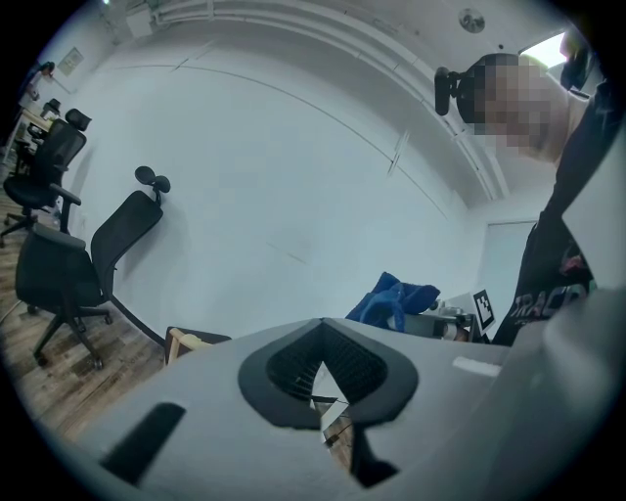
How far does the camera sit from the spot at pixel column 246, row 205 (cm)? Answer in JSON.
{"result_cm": 83.1}
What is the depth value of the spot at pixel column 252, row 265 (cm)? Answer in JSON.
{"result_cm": 84.5}
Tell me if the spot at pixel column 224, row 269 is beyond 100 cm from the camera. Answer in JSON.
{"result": false}
